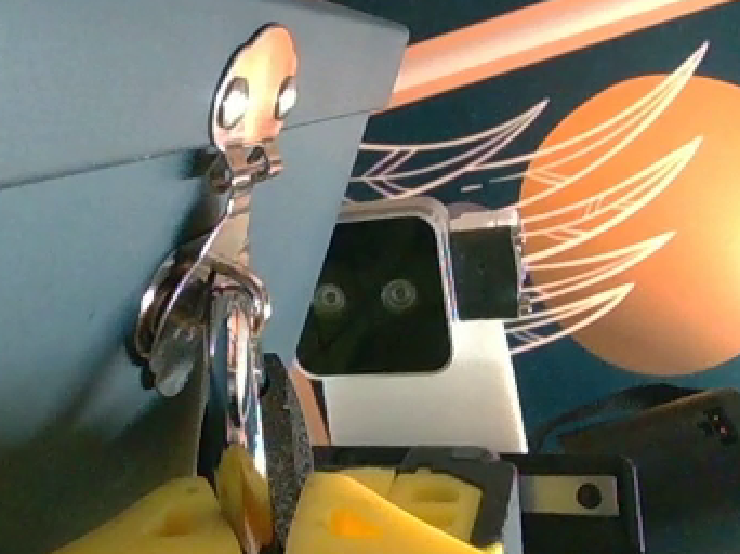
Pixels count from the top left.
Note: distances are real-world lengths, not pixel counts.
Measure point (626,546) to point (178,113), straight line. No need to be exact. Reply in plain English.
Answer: About 17 cm, straight-line.
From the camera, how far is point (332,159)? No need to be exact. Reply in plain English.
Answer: Close to 17 cm.
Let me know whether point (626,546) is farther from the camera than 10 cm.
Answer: yes
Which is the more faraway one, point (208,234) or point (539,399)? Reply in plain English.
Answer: It's point (539,399).
